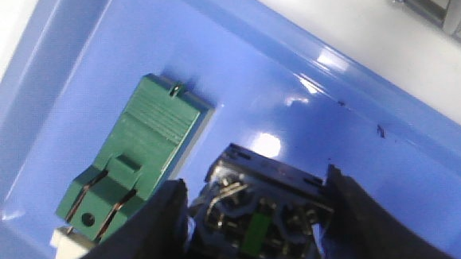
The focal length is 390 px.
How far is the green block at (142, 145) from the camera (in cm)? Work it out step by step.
Actual size ≈ 10.6 cm
Edges: (84, 233), (183, 86)
Size in pixels = √((183 - 84)² + (233 - 86)²) = 177 px
Distance from the camera = focal length · actual size / size in pixels = 390 · 10.6 / 177 = 23.4 cm
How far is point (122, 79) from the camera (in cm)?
27.0
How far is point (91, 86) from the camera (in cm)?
27.4
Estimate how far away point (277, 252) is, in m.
0.106
